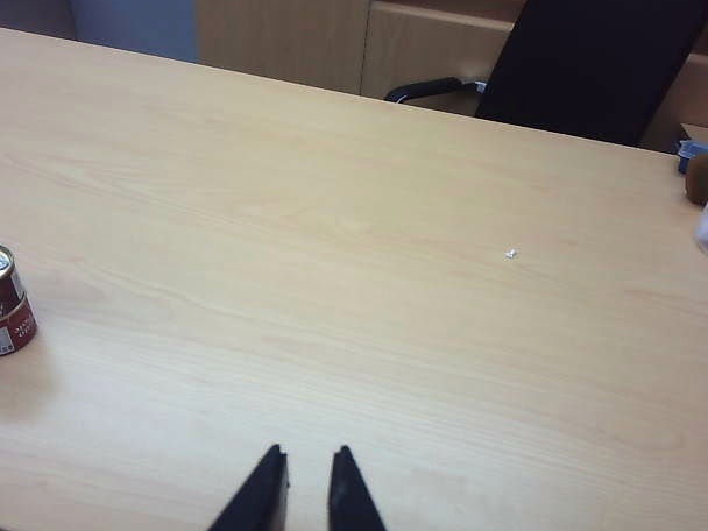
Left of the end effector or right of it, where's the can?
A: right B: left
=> B
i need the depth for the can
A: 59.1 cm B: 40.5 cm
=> B
